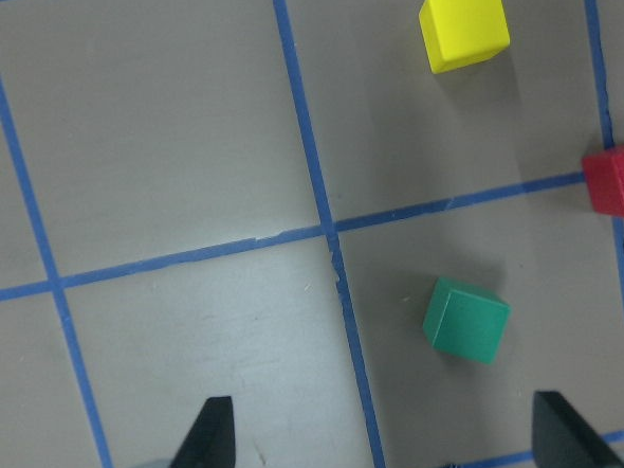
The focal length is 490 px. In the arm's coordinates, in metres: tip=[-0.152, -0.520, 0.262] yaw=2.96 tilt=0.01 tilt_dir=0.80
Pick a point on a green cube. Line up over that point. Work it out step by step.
Green cube: pixel (466, 317)
Where the gripper would land: (356, 262)
Offset right in the picture ≈ 0.082 m
Offset up in the picture ≈ -0.034 m
Picture right, in the arm's axes = (cos(yaw), sin(yaw)) = (cos(2.96), sin(2.96)) = (-0.984, 0.181)
Picture up, in the arm's axes = (-sin(yaw), cos(yaw)) = (-0.181, -0.984)
Move = offset right · picture right + offset up · picture up = 0.082 · (-0.984, 0.181) + (-0.034) · (-0.181, -0.984) = (-0.075, 0.048) m
New position = tip + move = (-0.152, -0.520) + (-0.075, 0.048) = (-0.227, -0.472) m
Distance to move = √((-0.075)² + 0.048²) = 0.089 m
Already lined up (within 0.02 m)? 0.089 ≥ 0.02, so no
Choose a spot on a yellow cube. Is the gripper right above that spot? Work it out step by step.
Yellow cube: pixel (461, 17)
Where the gripper would land: (356, 262)
Offset right in the picture ≈ 0.074 m
Offset up in the picture ≈ 0.185 m
Picture right, in the arm's axes = (cos(yaw), sin(yaw)) = (cos(2.96), sin(2.96)) = (-0.984, 0.181)
Picture up, in the arm's axes = (-sin(yaw), cos(yaw)) = (-0.181, -0.984)
Move = offset right · picture right + offset up · picture up = 0.074 · (-0.984, 0.181) + 0.185 · (-0.181, -0.984) = (-0.106, -0.169) m
New position = tip + move = (-0.152, -0.520) + (-0.106, -0.169) = (-0.258, -0.689) m
Distance to move = √((-0.106)² + (-0.169)²) = 0.199 m
Lined up (within 0.02 m)? 0.199 ≥ 0.02, so no
